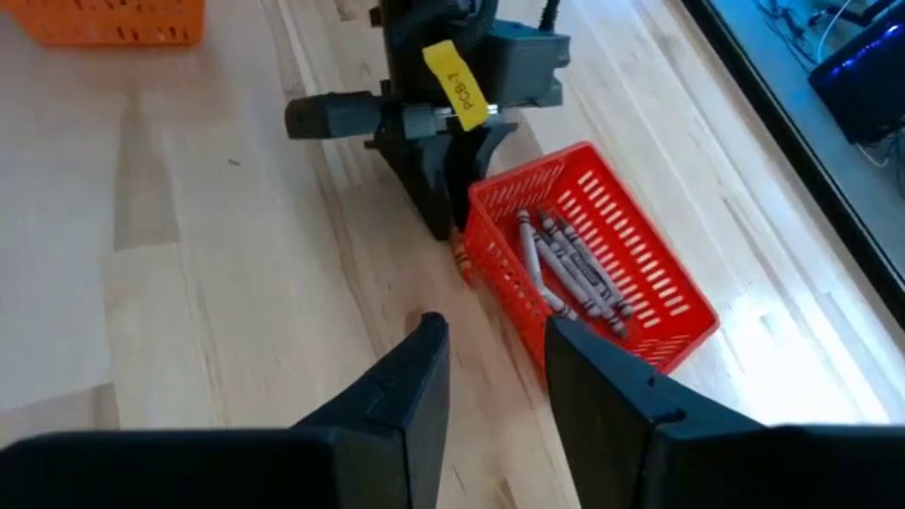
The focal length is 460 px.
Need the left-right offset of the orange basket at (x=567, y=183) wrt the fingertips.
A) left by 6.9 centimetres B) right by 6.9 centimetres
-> B) right by 6.9 centimetres
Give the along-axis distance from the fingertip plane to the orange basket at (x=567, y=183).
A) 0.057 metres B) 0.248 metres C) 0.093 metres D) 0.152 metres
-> B) 0.248 metres
